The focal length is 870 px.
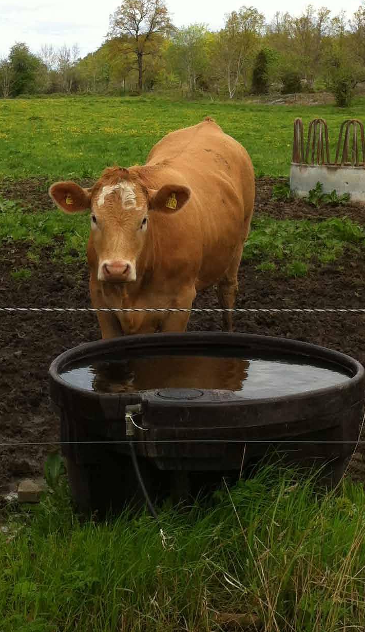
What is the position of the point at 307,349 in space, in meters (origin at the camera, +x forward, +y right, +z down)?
(4.08, 0.59, 0.16)

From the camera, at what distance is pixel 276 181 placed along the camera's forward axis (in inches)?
585

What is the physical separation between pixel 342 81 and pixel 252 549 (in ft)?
142

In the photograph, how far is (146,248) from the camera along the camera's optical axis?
5.21 meters

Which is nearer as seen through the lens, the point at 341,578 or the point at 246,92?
the point at 341,578

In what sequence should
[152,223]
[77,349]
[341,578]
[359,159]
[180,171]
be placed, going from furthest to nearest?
[359,159] → [180,171] → [152,223] → [77,349] → [341,578]

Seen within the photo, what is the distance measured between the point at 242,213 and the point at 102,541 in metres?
4.39

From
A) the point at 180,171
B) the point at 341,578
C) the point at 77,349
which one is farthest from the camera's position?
the point at 180,171

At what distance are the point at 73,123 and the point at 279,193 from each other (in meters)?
17.9

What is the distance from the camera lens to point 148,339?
4.26 meters

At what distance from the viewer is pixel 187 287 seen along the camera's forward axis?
18.2 feet

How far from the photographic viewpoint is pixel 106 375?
421cm

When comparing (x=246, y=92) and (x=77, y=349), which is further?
(x=246, y=92)

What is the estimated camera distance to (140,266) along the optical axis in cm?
516

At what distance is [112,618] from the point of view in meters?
2.69

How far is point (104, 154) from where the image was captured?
19932mm

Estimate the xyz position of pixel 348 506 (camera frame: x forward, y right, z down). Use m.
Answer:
(3.40, 0.65, 0.75)

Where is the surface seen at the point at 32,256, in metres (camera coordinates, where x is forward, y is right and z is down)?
(9.00, -1.55, -0.61)

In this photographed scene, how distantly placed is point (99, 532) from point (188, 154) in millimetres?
4288

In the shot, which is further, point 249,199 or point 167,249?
point 249,199

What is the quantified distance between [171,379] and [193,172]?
2759mm

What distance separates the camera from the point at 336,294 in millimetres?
7819

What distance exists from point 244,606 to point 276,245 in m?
7.04
